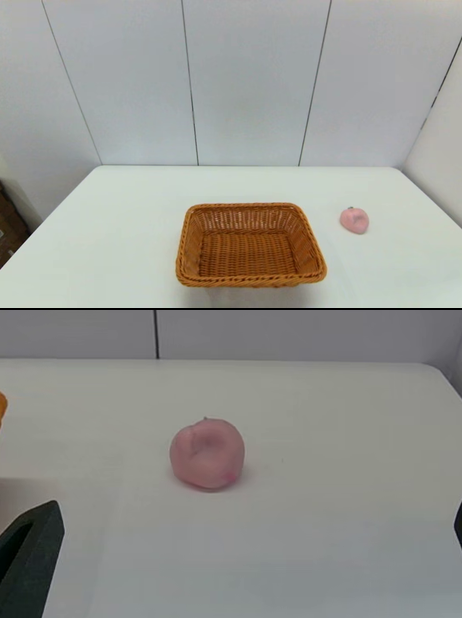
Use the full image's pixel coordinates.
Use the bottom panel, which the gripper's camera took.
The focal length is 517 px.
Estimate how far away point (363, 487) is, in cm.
46.3
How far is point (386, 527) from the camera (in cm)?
42.1
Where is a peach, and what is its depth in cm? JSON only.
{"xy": [207, 454], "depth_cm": 45.0}
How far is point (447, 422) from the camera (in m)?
0.563
